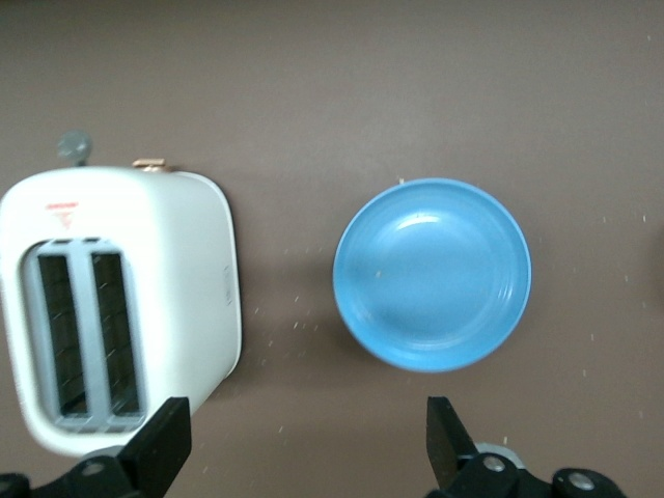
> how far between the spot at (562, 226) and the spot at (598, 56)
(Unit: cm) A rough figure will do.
17
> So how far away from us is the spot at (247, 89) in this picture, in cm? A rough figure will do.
42
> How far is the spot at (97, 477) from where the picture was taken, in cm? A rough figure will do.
10
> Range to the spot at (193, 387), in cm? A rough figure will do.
32
